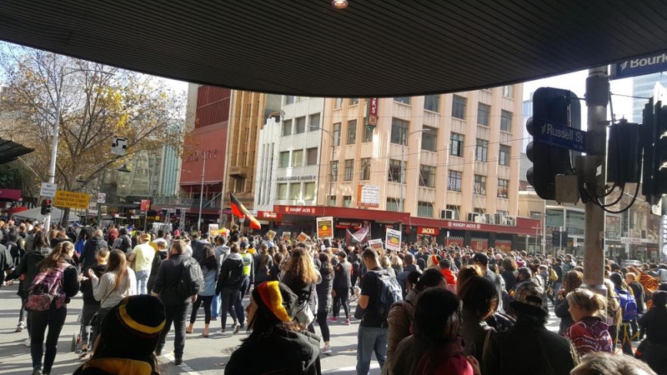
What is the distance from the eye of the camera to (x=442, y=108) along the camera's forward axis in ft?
153

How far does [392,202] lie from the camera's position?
44188mm

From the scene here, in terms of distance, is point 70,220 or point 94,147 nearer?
point 94,147

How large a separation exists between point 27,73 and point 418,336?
2773 cm

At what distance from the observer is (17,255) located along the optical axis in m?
13.7

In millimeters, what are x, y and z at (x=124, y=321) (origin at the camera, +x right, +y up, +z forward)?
(-942, -604, 2172)

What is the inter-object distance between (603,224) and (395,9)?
322 centimetres

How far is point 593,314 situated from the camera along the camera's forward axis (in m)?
4.20

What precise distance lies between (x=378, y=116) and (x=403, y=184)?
6.72m

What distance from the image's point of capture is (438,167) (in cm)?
4647

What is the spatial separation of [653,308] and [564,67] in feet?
11.1

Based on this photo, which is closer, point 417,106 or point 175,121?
point 175,121

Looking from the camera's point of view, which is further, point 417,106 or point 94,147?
point 417,106

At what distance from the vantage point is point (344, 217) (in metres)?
40.2

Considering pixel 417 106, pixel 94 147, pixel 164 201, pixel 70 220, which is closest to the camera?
pixel 94 147

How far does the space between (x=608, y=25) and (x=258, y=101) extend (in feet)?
185

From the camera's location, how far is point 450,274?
7977mm

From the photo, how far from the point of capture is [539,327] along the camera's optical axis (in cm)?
338

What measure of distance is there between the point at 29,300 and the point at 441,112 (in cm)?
4384

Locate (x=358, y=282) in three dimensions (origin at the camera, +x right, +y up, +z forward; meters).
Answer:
(0.85, -3.31, 16.70)

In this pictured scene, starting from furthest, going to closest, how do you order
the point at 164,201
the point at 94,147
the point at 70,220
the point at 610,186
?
the point at 164,201, the point at 70,220, the point at 94,147, the point at 610,186

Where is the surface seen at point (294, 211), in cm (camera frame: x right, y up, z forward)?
(-347, -212, 4306)

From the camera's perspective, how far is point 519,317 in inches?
136
